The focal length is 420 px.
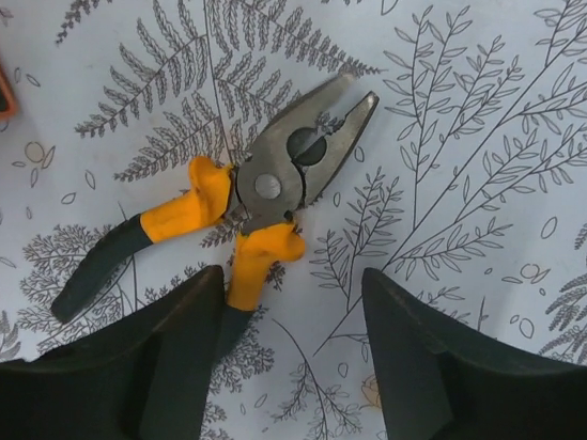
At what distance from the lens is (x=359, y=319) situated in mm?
158

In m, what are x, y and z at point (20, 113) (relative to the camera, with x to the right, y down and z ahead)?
(-0.094, -0.037, 0.144)

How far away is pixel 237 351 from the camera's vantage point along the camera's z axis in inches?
6.65

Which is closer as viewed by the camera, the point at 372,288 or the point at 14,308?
the point at 372,288

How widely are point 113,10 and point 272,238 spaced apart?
0.086 m

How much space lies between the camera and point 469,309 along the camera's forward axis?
152 millimetres

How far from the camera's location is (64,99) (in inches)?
5.54

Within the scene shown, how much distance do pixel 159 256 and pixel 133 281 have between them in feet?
0.054

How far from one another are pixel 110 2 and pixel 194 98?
37 mm

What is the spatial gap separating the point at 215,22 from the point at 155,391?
0.343ft

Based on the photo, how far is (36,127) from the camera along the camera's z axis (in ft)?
0.476

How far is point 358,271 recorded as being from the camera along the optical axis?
15.1 cm

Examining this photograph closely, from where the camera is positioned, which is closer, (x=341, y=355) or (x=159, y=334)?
(x=159, y=334)

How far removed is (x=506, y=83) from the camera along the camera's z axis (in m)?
0.125

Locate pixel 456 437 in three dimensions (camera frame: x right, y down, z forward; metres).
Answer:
(0.026, 0.034, 0.065)

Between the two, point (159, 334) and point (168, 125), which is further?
point (168, 125)

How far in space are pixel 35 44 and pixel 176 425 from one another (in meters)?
0.125

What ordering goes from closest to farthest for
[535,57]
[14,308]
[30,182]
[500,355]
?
[500,355], [535,57], [30,182], [14,308]

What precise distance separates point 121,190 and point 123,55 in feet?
0.150

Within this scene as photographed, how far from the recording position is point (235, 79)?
0.133 meters

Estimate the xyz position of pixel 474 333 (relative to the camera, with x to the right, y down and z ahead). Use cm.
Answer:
(3.8, 2.4, 8.8)

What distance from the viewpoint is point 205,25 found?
0.128m

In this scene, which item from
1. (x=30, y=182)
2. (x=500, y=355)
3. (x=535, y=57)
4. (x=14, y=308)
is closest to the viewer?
(x=500, y=355)
